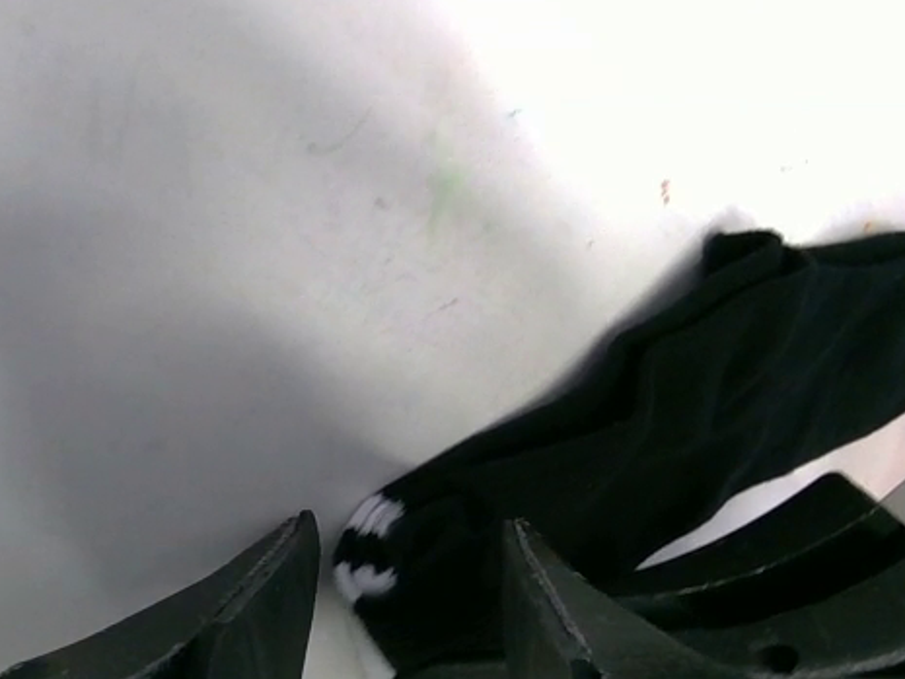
Q1. Between saying the black sock at 750,390 is on the photo's right and saying it is on the photo's left, which is accurate, the second or the first?
A1. The first.

Q2. Would the black sock at 750,390 be in the half of this photo touching the neighbouring image if the neighbour went on the right?
A2. Yes.

